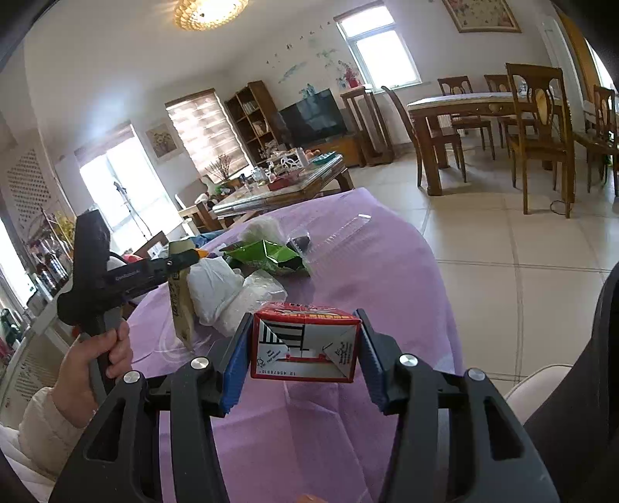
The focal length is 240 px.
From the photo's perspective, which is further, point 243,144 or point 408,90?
point 243,144

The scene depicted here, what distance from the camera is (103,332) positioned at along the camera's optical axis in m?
0.168

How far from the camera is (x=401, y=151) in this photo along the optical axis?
295.9 cm

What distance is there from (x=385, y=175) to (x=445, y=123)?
102.9 centimetres

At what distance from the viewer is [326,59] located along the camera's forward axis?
264.9 centimetres

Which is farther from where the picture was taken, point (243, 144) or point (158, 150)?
point (243, 144)

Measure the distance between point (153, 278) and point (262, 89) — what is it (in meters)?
4.509

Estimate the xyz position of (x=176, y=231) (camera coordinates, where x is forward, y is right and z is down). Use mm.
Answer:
(3392, -2004, -445)

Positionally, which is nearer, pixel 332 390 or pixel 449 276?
pixel 332 390

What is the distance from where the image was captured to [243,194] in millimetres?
2528

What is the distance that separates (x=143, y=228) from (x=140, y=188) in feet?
2.044

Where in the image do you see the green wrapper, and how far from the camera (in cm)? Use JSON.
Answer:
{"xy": [267, 257], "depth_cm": 29.8}

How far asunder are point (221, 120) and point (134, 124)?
1.741m

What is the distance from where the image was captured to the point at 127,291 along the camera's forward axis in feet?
0.588

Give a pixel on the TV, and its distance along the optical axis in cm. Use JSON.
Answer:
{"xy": [313, 116], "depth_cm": 321.0}

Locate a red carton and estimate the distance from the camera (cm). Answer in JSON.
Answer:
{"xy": [306, 344], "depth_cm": 9.6}

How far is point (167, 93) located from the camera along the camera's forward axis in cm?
290.2

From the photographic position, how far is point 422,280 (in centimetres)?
21.5

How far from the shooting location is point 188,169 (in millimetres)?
3469

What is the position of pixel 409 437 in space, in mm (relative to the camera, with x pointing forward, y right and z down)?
(43, 27, 44)
